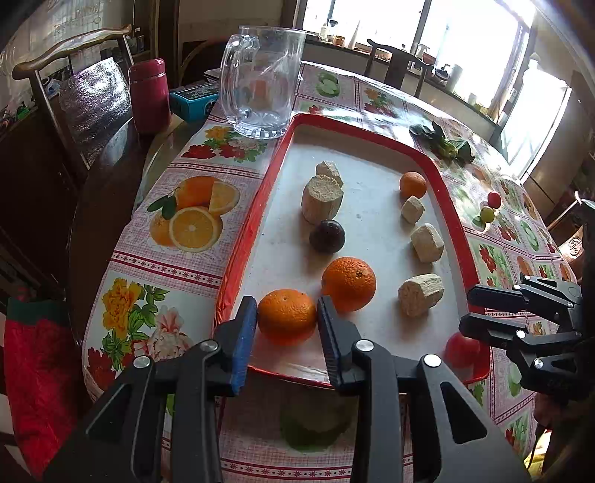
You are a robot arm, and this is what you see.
**Question:** Of the small orange at (286, 316) or the red flask at (148, 95), which one would someone be wrong to call the one on the left in this photo?
**Answer:** the small orange

**Question:** After a quarter turn clockwise, is the dark round fruit at (327, 236) below or above the red flask at (148, 95)?
**Answer:** below

**Question:** If the robot collected items in top-down order as shown in the photo, which of the red flask at (148, 95) or the dark round fruit at (327, 236) would be collected earlier?
**Answer:** the red flask

**Question:** With equal real widths, which would appear narrower in the image: the small orange at (286, 316) or the red flask at (148, 95)?
**Answer:** the red flask

